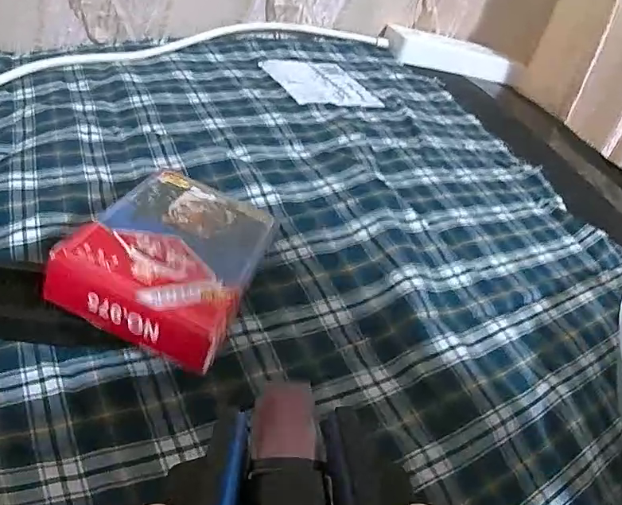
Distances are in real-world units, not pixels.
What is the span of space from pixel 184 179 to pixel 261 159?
0.242 feet

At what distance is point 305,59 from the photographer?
41.2 centimetres

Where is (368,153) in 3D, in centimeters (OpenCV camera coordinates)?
(3.6, -6.2, 30.0)

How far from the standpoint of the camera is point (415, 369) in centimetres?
18.7

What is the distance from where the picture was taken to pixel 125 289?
139mm

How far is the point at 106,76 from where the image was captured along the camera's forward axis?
1.030ft

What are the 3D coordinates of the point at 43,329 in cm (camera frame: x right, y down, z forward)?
(-9.4, 2.6, 15.1)

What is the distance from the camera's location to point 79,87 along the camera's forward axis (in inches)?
11.67

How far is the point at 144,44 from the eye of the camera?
0.36 meters

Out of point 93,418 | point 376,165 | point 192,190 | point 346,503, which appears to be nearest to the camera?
point 346,503

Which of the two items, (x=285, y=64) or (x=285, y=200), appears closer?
(x=285, y=200)

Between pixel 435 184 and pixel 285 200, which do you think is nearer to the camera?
pixel 285 200

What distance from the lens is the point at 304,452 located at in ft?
0.34

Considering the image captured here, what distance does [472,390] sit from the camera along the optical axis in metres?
0.18

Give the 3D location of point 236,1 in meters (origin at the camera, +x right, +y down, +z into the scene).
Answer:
(-0.061, -0.220, 0.382)

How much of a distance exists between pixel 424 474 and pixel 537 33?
540mm

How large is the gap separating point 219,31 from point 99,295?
0.33 metres

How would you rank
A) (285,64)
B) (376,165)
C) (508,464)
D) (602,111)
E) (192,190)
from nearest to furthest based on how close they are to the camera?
(508,464) → (192,190) → (376,165) → (285,64) → (602,111)

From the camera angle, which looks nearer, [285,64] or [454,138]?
[454,138]

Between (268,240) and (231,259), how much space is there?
2.8 cm

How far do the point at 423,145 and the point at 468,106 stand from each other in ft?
0.43

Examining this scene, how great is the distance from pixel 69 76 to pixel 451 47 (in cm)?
38.3

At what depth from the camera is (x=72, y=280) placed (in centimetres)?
13.7
